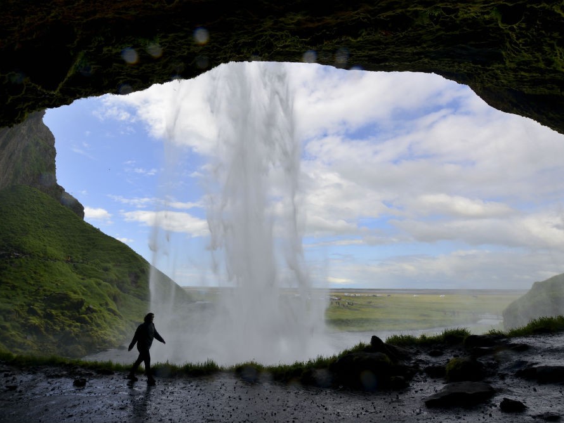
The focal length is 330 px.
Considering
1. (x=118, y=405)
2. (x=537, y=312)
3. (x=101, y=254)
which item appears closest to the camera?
(x=118, y=405)

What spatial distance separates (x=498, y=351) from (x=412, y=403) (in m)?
4.65

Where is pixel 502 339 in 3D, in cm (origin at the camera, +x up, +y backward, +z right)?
(-472, -1190, 811)

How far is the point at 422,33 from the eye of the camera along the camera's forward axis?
1189 centimetres

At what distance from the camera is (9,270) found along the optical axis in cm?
4035

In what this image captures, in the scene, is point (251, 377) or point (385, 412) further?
point (251, 377)

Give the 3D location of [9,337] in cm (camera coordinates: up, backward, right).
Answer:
(-1156, -3019, -2497)

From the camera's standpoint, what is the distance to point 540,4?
30.6ft

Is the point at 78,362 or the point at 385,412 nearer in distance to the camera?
the point at 385,412

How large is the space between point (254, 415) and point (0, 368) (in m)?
10.9

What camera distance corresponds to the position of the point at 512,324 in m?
45.4

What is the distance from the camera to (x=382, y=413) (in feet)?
25.3

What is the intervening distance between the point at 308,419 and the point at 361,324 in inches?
2070

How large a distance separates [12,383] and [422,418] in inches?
486

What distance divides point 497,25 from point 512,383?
1145 cm

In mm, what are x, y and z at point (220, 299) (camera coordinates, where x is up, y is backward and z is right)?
(-11750, -43548, -8178)

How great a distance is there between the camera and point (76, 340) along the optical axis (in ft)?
112

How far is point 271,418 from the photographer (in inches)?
307

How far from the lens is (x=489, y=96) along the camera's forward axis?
17.0m

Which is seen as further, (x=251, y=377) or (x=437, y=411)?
(x=251, y=377)

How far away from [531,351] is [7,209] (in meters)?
66.4

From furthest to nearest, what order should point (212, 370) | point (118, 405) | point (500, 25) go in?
1. point (212, 370)
2. point (500, 25)
3. point (118, 405)

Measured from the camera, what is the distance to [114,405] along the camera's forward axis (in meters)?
8.66
